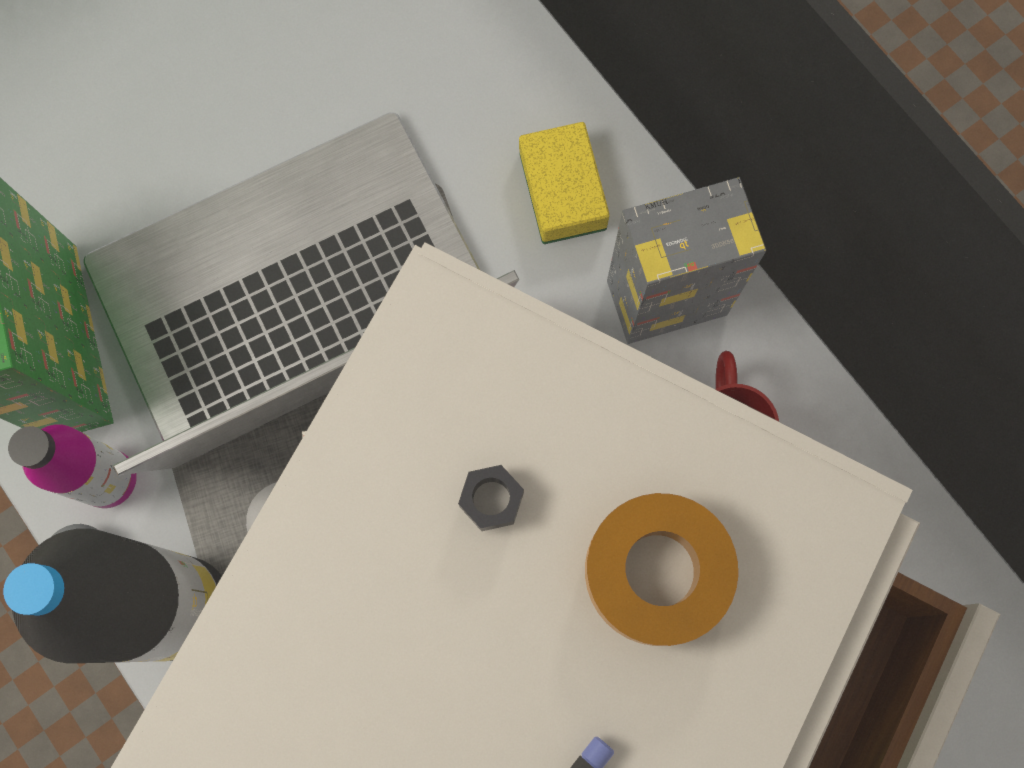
Input: Is the nut near <484, 478> out past 10 inches from the camera? (yes/no)
Output: yes
Input: What's the distance from my viewpoint to the bottle near <71, 465> in inches?
Output: 35.2
Input: the depth at the laptop near <267, 286> in inches?
Output: 41.1
Input: Could you tell me how far apart the bottle near <71, 465> and the nut near <484, 478> really are in inches?
Output: 19.7
